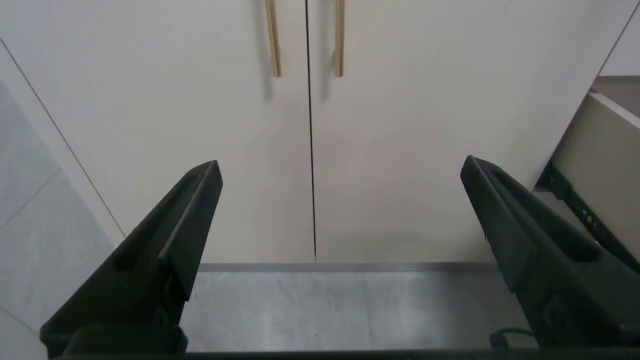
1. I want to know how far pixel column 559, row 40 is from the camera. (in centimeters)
41.0
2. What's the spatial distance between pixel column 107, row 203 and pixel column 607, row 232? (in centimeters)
81.9
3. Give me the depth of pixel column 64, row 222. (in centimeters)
54.1
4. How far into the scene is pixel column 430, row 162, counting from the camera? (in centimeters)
53.8
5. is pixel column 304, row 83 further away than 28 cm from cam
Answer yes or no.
Yes
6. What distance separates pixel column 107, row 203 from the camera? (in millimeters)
587
